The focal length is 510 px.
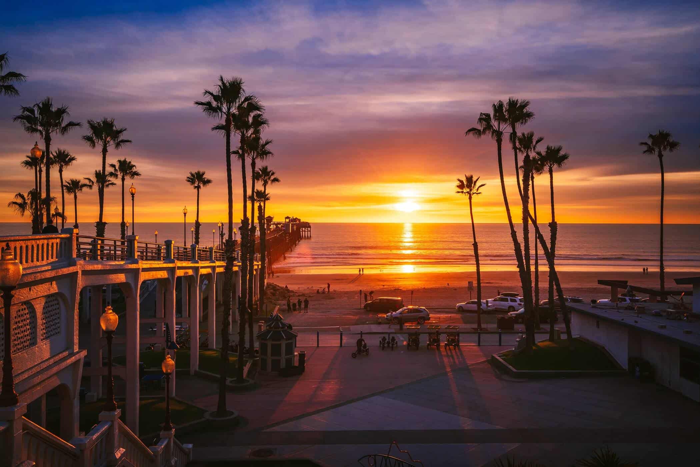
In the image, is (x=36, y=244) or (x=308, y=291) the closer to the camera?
(x=36, y=244)

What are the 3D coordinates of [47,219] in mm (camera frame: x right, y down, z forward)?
(-13967, -655, 23594)

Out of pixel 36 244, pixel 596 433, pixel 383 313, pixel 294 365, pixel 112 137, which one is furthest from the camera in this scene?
pixel 383 313

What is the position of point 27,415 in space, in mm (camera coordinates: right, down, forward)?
(-10208, 5739, 16141)

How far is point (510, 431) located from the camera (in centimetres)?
1666

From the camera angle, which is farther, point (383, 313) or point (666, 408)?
point (383, 313)

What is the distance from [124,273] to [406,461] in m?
10.1

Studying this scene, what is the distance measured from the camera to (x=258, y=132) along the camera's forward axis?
98.1 feet

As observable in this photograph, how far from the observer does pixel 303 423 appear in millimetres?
17891

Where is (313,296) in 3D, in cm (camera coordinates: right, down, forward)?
(-432, 751, 6103)

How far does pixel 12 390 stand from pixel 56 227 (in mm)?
9695

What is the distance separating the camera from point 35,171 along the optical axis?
22375 millimetres

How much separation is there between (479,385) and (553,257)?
12.4 metres

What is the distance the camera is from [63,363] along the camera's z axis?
11.4m

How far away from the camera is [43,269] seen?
10469 millimetres

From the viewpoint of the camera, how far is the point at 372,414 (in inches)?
739

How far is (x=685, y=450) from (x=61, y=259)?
17554 mm

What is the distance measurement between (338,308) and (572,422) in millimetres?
35147

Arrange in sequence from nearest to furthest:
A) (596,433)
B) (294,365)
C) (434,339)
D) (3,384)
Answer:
(3,384) < (596,433) < (294,365) < (434,339)

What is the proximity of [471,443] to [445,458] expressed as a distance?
1.52m

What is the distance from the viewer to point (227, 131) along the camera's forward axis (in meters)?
21.8

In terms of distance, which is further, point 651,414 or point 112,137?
point 112,137

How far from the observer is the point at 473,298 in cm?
5909
